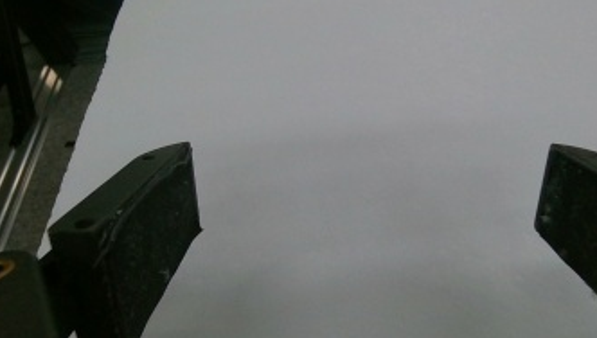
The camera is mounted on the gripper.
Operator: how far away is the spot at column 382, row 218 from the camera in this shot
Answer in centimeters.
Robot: I'd say 14.6 centimeters.
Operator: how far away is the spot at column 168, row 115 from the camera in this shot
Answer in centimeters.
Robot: I'd say 18.8 centimeters.
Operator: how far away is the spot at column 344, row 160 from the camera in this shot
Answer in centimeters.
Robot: I'd say 16.3 centimeters.
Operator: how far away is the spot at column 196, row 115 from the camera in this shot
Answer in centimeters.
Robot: I'd say 18.6 centimeters.
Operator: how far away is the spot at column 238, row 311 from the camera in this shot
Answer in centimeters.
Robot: I'd say 12.9 centimeters.
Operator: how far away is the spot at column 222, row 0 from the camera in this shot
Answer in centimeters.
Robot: I'd say 23.7 centimeters.
